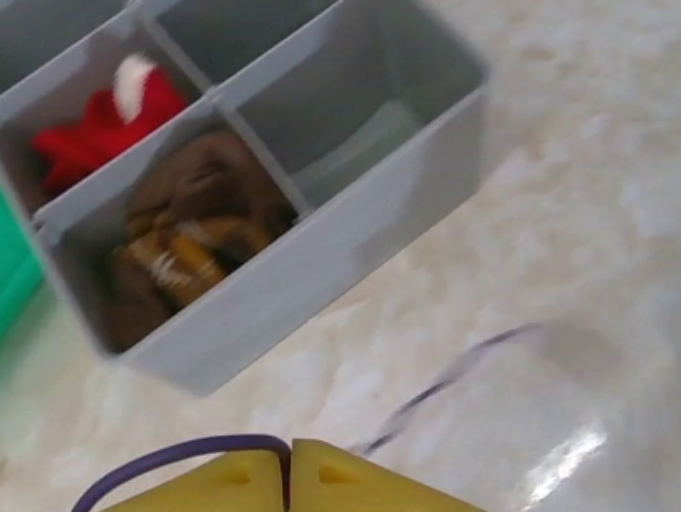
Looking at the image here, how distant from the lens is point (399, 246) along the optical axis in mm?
273

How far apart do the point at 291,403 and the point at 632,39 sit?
0.716ft

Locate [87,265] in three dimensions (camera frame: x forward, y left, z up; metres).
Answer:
(0.239, 0.096, -0.003)

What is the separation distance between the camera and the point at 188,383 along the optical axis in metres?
0.24

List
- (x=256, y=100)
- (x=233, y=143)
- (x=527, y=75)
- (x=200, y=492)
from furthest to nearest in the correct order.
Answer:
1. (x=527, y=75)
2. (x=256, y=100)
3. (x=233, y=143)
4. (x=200, y=492)

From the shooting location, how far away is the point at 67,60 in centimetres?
24.6

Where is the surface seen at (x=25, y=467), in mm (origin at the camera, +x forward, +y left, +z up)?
(268, 134, -90)

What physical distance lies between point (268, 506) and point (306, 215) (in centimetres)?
13.8

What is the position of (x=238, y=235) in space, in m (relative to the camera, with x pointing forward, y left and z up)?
(0.241, 0.038, 0.008)

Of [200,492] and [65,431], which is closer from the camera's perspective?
[200,492]

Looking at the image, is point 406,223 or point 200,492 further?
point 406,223

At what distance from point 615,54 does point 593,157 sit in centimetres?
5.3

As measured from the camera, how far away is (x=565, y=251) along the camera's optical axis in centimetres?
26.9

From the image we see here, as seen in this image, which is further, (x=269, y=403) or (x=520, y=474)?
(x=269, y=403)

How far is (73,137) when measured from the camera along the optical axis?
256 mm

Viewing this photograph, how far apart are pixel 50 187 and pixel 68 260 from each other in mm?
49

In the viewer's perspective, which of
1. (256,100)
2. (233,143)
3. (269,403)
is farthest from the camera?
(269,403)

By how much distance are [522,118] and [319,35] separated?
10.6cm

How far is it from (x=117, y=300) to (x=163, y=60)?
0.09 metres

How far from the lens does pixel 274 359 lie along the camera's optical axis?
0.27 m

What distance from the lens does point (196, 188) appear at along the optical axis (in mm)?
221

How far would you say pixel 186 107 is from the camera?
0.765 ft

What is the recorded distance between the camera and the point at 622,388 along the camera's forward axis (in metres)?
0.25
